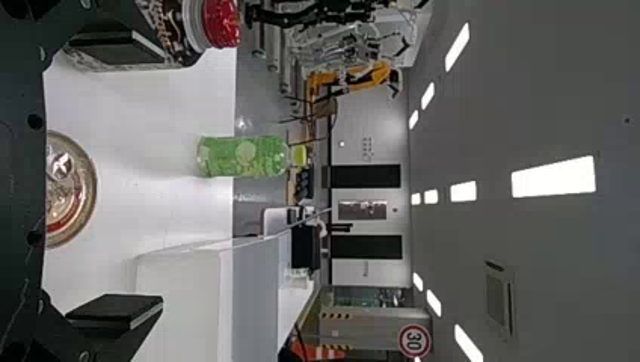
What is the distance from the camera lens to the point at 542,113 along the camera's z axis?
299.6cm

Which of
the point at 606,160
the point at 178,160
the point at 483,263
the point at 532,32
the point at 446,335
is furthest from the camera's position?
the point at 446,335

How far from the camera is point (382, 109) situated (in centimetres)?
887.8

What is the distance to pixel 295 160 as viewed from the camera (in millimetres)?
481

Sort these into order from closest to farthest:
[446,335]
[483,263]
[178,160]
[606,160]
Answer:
[178,160]
[606,160]
[483,263]
[446,335]

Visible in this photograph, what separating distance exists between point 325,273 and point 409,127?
464.5cm

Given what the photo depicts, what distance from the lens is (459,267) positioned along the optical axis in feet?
18.050

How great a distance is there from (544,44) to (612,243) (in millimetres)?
1853

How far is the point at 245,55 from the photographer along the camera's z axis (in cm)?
316.9

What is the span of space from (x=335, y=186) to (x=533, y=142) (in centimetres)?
610.7

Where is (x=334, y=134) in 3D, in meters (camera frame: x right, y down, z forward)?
(0.383, -1.239, 9.023)

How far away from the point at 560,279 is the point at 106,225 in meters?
3.379

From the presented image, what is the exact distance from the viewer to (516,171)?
11.484 ft

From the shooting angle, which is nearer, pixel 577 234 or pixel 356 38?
pixel 577 234

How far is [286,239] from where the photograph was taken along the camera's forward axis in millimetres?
1511

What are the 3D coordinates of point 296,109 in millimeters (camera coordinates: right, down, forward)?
(-390, -1156, 5349)

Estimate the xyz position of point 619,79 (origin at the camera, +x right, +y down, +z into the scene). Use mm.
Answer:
(1935, -653, 2095)

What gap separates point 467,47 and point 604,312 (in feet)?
13.590

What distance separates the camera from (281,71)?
4.407 m

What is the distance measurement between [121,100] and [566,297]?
3.359 metres

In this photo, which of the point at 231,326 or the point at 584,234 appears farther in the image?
the point at 584,234

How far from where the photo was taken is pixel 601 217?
2257 millimetres
